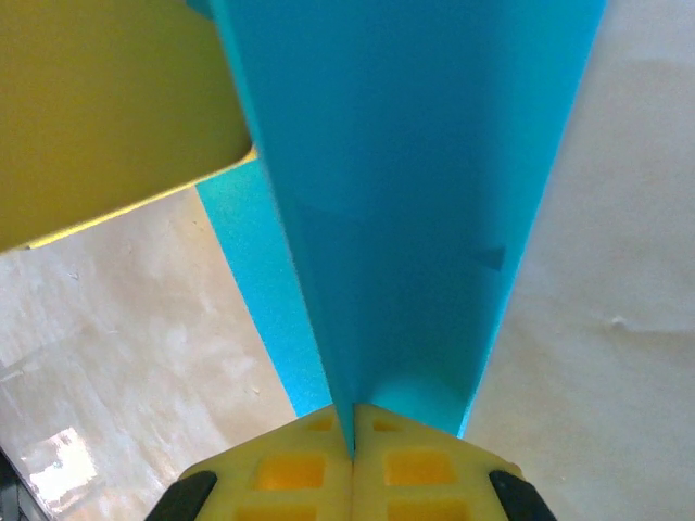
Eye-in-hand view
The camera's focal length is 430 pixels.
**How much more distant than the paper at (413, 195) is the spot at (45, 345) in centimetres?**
13.2

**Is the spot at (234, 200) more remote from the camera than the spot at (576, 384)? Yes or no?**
yes

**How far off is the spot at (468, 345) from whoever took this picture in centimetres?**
8.1

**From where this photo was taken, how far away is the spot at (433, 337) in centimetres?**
8.4

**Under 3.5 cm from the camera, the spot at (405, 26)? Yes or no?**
no

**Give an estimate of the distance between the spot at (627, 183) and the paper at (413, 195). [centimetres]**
3.4

